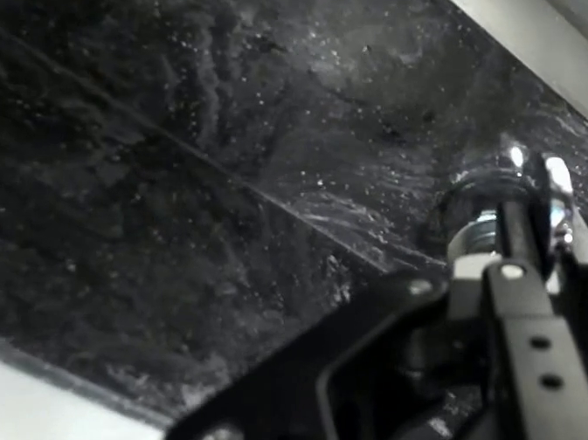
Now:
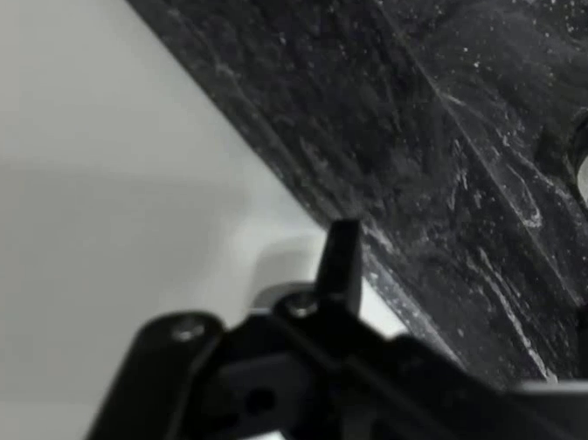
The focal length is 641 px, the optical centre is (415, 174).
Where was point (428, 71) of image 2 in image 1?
[279, 199]
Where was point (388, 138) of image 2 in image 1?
[232, 302]
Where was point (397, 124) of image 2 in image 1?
[244, 280]
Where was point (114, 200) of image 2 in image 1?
out of view
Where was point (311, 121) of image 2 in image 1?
[121, 339]
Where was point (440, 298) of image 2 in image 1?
out of view
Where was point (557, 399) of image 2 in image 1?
on the gripper
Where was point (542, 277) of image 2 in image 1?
hidden
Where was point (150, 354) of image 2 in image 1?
on the gripper
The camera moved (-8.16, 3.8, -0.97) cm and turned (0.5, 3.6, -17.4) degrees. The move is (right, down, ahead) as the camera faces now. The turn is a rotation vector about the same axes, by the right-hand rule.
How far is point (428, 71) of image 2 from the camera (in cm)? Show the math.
In image 1: (279, 199)
Lens distortion: small
Corrected for the turn = (279, 199) rotated by (-0.5, -3.6, 17.4) degrees = (235, 156)
Disparity in x = 235 - 428 = -193 px
Pixels from centre = 235 - 415 = -180 px
Depth = (focal length * move right - pixels from centre * move ahead) / disparity = (641 * (-8.16) - (-180) * (-0.97)) / (-193) = (-5230.56 - 174.6) / (-193) = -5405.16 / (-193) = 28.0 cm
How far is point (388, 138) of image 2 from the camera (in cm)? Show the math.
In image 1: (232, 302)
Lens distortion: small
Corrected for the turn = (232, 302) rotated by (-0.5, -3.6, 17.4) degrees = (156, 242)
Disparity in x = 156 - 388 = -232 px
Pixels from centre = 156 - 415 = -259 px
Depth = (focal length * move right - pixels from centre * move ahead) / disparity = (641 * (-8.16) - (-259) * (-0.97)) / (-232) = (-5230.56 - 251.23) / (-232) = -5481.79 / (-232) = 23.6 cm
